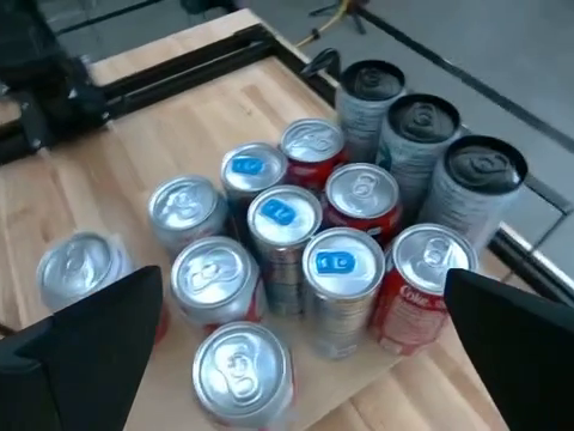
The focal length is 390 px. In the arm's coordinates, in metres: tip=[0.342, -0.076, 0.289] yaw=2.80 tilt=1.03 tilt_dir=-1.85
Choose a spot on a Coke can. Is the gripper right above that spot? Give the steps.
Coke can: at (215, 281)
Going straight down, the gripper lands: below the picture
Error right in the picture ≈ -0.065 m
Error up in the picture ≈ 0.073 m
Picture right, in the arm's axes = (cos(yaw), sin(yaw)) = (cos(2.80), sin(2.80)) = (-0.942, 0.335)
Picture up, in the arm's axes = (-sin(yaw), cos(yaw)) = (-0.335, -0.942)
Move = error right * picture right + error up * picture up = -0.065 * (-0.942, 0.335) + 0.073 * (-0.335, -0.942) = (0.037, -0.091) m
Goal = tip + move = (0.342, -0.076) + (0.037, -0.091) = (0.379, -0.167) m
Distance to move = sqrt(0.037^2 + (-0.091)^2) = 0.098 m
Lined up (within 0.02 m)? 0.098 >= 0.02, so no
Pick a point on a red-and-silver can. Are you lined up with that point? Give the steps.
Red-and-silver can: at (431, 250)
Going straight down, the gripper lands: below the picture
Error right in the picture ≈ 0.080 m
Error up in the picture ≈ 0.091 m
Picture right, in the arm's axes = (cos(yaw), sin(yaw)) = (cos(2.80), sin(2.80)) = (-0.942, 0.335)
Picture up, in the arm's axes = (-sin(yaw), cos(yaw)) = (-0.335, -0.942)
Move = error right * picture right + error up * picture up = 0.080 * (-0.942, 0.335) + 0.091 * (-0.335, -0.942) = (-0.106, -0.059) m
Goal = tip + move = (0.342, -0.076) + (-0.106, -0.059) = (0.236, -0.135) m
Distance to move = sqrt((-0.106)^2 + (-0.059)^2) = 0.121 m
Lined up (within 0.02 m)? 0.121 >= 0.02, so no
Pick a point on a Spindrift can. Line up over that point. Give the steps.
Spindrift can: at (481, 169)
Going straight down, the gripper lands: below the picture
Error right in the picture ≈ 0.116 m
Error up in the picture ≈ 0.131 m
Picture right, in the arm's axes = (cos(yaw), sin(yaw)) = (cos(2.80), sin(2.80)) = (-0.942, 0.335)
Picture up, in the arm's axes = (-sin(yaw), cos(yaw)) = (-0.335, -0.942)
Move = error right * picture right + error up * picture up = 0.116 * (-0.942, 0.335) + 0.131 * (-0.335, -0.942) = (-0.153, -0.085) m
Goal = tip + move = (0.342, -0.076) + (-0.153, -0.085) = (0.189, -0.161) m
Distance to move = sqrt((-0.153)^2 + (-0.085)^2) = 0.175 m
Already lined up (within 0.02 m)? 0.175 >= 0.02, so no
